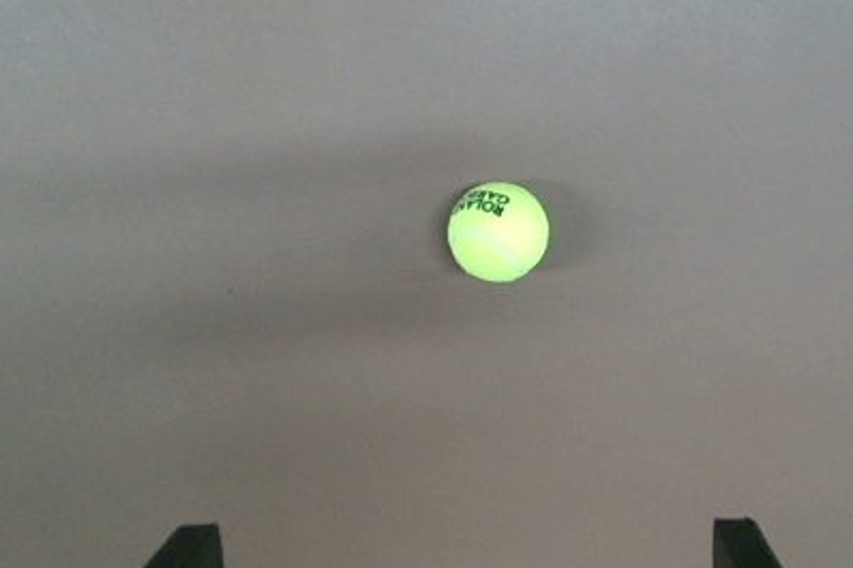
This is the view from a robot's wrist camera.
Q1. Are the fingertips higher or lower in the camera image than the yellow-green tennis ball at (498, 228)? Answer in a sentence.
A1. In the camera image, the fingertips appear lower than the yellow-green tennis ball at (498, 228).

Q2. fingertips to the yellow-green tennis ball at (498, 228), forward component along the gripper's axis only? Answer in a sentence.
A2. The remaining forward travel before the fingers are even with the yellow-green tennis ball at (498, 228) is 38.0 cm.

